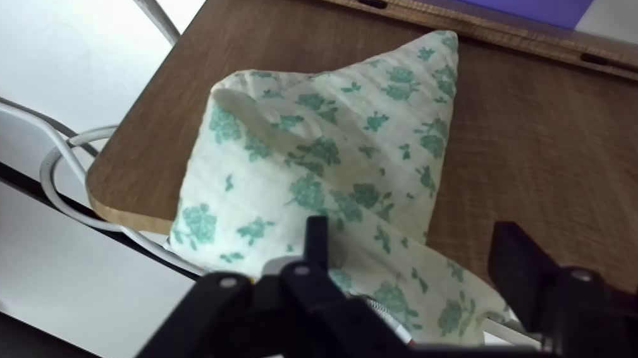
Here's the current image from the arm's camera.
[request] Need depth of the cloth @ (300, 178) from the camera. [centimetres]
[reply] 16.5
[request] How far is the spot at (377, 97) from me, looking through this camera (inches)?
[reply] 9.0
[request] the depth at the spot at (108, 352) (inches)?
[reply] 21.1
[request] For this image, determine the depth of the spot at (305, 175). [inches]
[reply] 6.5
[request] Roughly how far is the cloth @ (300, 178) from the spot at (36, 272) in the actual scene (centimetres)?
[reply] 45.5
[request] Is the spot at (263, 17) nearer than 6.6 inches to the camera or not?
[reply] Nope
